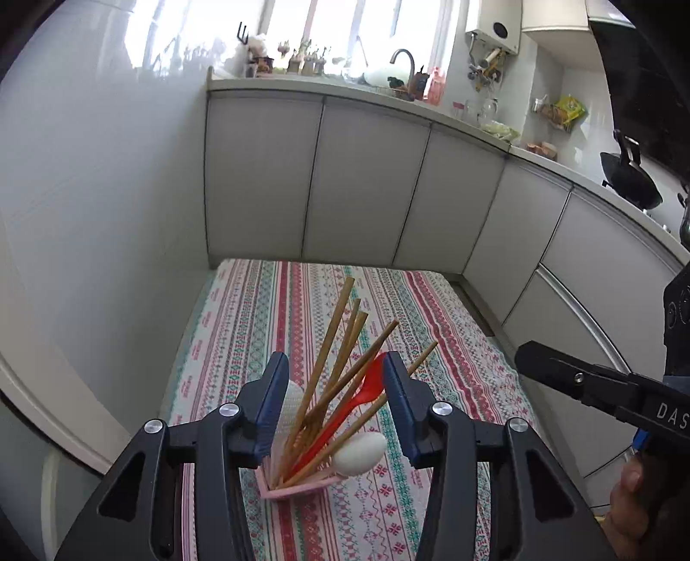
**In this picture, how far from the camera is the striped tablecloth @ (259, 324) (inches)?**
17.8 in

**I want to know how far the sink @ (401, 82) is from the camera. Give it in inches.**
38.5 in

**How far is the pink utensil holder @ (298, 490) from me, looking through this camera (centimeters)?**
17.3 cm

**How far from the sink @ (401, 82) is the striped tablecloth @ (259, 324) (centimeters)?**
129.3 cm

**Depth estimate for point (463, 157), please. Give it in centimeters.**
87.9 cm

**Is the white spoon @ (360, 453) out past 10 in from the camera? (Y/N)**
N

